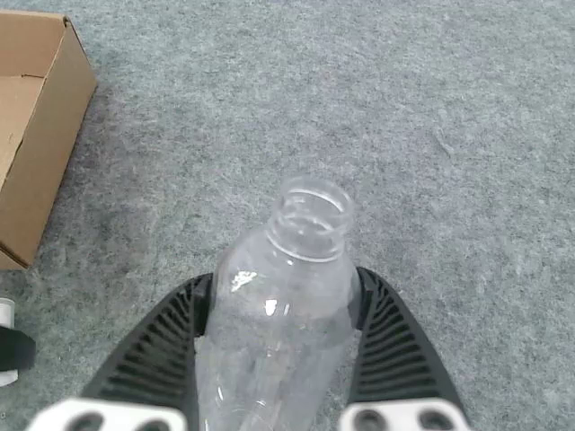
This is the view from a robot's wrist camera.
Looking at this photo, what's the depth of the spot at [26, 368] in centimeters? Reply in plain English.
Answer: That's 21.7 cm.
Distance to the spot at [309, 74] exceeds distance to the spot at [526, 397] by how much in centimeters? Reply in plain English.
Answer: Something like 14.3 cm.
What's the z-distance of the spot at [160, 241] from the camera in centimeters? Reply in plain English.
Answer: It's roughly 27.2 cm from the lens.
